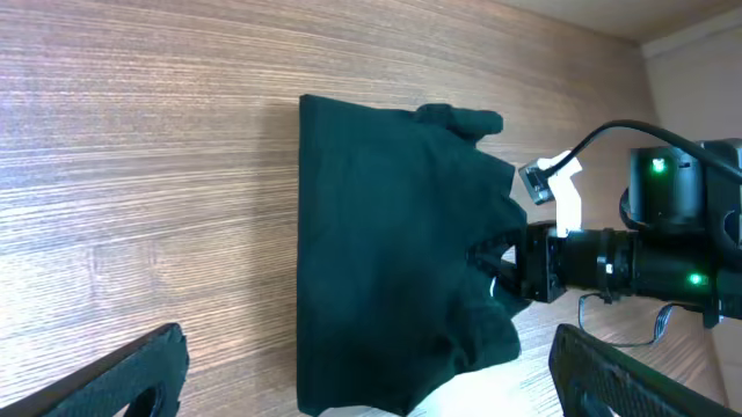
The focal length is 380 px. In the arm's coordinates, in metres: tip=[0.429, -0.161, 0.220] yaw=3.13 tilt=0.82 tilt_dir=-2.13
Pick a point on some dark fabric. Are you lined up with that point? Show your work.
Dark fabric: pixel (402, 323)
Going straight down, the gripper lands at: (222, 307)
Offset right in the image ≈ 0.168 m
Offset up in the image ≈ -0.016 m
Image right, in the arm's axes = (cos(yaw), sin(yaw)) = (cos(3.13), sin(3.13)) = (-1.000, 0.012)
Image up, in the arm's axes = (-sin(yaw), cos(yaw)) = (-0.012, -1.000)
Move = offset right · image right + offset up · image up = 0.168 · (-1.000, 0.012) + (-0.016) · (-0.012, -1.000) = (-0.168, 0.018) m
New position = tip + move = (0.429, -0.161) + (-0.168, 0.018) = (0.261, -0.143) m
Length of the move = √((-0.168)² + 0.018²) = 0.169 m
Lined up (within 0.02 m)? 0.169 ≥ 0.02, so no
